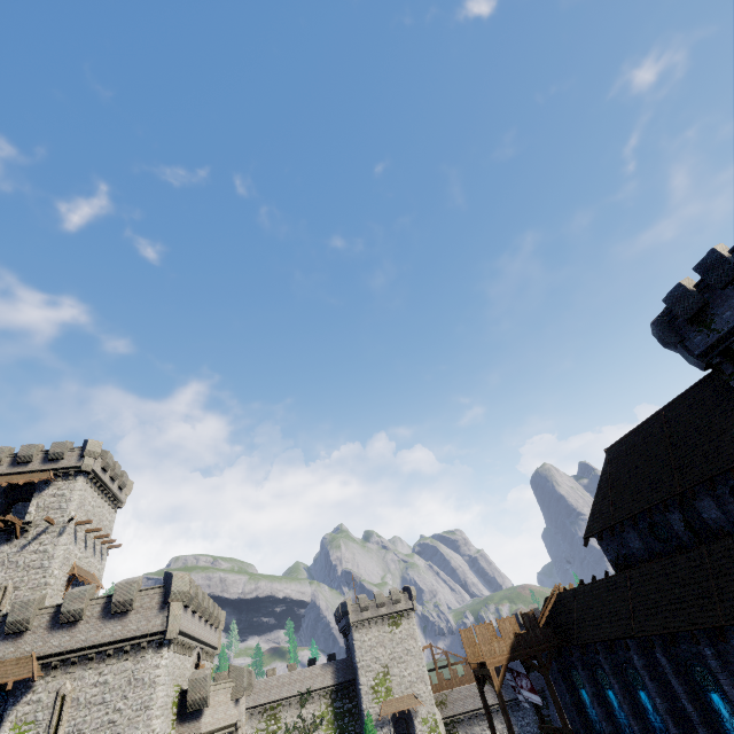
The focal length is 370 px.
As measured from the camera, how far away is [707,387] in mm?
22781

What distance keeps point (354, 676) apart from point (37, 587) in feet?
138

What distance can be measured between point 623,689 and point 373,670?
126 ft

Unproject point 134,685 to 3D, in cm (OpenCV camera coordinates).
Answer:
(-1481, 2030, 2341)

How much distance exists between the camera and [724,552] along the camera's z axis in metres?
18.6

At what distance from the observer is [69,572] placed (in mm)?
32594

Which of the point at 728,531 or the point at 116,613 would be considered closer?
the point at 728,531

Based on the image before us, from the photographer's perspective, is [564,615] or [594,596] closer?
[594,596]

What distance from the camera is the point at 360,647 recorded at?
172 ft

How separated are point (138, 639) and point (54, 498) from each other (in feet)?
59.3

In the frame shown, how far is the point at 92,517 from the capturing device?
37.5 m

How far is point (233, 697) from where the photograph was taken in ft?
92.2

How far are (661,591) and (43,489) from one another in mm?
49631

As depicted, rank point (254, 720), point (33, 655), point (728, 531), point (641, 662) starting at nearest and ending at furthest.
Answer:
point (728, 531) → point (641, 662) → point (33, 655) → point (254, 720)

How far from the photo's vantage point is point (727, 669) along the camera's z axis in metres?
17.7

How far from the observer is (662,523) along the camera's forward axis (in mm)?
23297

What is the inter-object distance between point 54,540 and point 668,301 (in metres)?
50.0

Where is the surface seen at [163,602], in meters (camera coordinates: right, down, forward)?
(-14.43, 16.71, 26.02)

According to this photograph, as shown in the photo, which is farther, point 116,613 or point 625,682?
point 116,613

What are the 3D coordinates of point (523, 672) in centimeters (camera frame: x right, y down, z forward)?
(1115, 2177, 2614)

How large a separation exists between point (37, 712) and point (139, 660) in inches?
213

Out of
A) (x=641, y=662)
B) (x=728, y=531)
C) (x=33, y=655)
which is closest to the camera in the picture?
(x=728, y=531)

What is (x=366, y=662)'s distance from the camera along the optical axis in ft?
169
